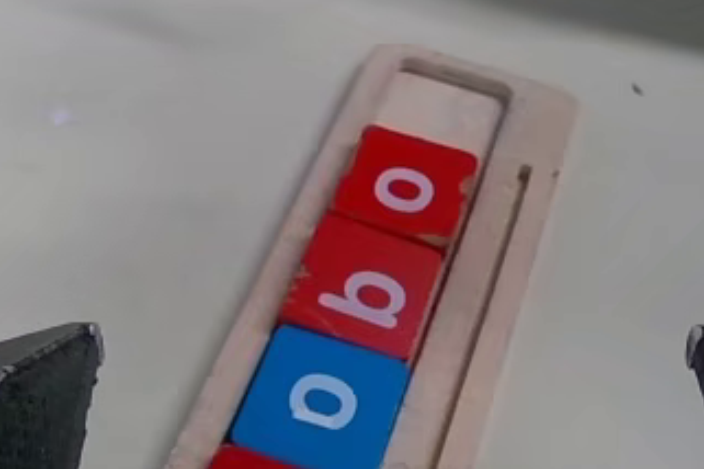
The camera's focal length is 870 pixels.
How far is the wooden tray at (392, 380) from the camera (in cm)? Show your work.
Actual span ≈ 6.1 cm
Opposite edges: (230, 326), (488, 412)
Span in the image = √((488 - 230)² + (412 - 326)²) = 272 px
Depth = focal length × actual span / span in the image = 870 × 6.1 / 272 = 19.5 cm
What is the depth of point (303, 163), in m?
0.228
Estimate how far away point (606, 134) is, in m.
0.238
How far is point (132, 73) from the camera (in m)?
0.240
